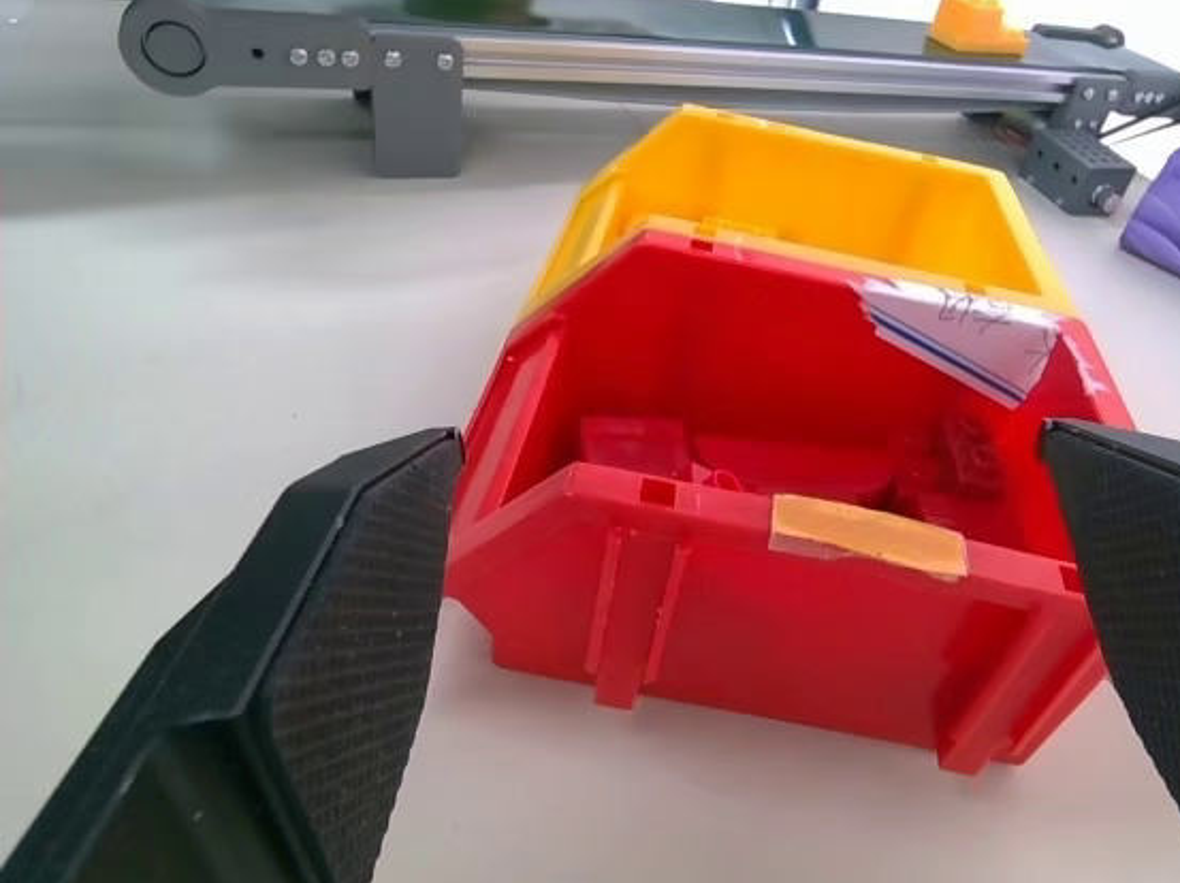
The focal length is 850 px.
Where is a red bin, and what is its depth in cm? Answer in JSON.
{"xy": [790, 504], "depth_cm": 16.3}
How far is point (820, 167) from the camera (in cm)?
33.9
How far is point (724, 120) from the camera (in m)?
0.332
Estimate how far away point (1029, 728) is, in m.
0.185
